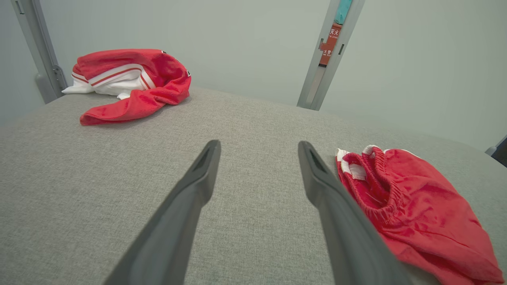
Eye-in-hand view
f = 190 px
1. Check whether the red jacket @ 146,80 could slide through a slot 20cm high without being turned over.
yep
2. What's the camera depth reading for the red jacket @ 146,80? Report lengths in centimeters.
34
